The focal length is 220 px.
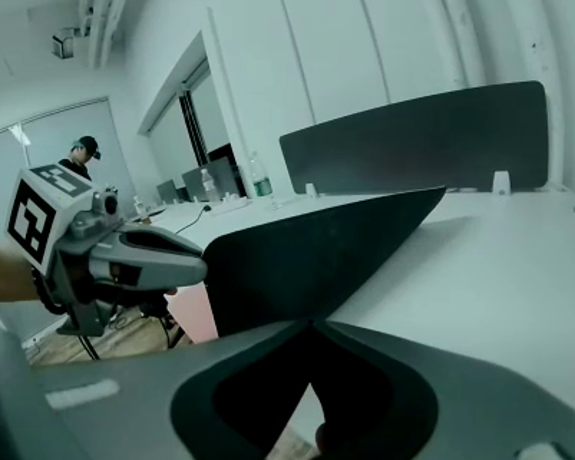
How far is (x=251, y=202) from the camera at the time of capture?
107.6 centimetres

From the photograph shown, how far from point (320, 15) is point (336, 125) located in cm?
43.8

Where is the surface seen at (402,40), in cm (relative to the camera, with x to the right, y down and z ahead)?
(32.0, -55.2, 44.6)

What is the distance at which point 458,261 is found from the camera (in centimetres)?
26.3

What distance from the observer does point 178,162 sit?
7.004 feet

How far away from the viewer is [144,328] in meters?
1.596

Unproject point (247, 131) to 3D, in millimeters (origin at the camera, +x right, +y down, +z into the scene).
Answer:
(-214, -504, 1050)

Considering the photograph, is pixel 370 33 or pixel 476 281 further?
pixel 370 33

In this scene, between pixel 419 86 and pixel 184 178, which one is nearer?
pixel 419 86

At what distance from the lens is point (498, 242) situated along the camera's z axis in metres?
0.256

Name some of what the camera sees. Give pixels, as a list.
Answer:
- raised black underside (313, 250)

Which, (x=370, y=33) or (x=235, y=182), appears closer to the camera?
(x=370, y=33)

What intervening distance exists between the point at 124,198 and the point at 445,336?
323.2 centimetres

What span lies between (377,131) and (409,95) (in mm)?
174

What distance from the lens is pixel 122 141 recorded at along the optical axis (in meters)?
2.320

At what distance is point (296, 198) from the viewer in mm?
880

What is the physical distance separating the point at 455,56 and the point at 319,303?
2.011 feet

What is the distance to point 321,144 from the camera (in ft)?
2.206
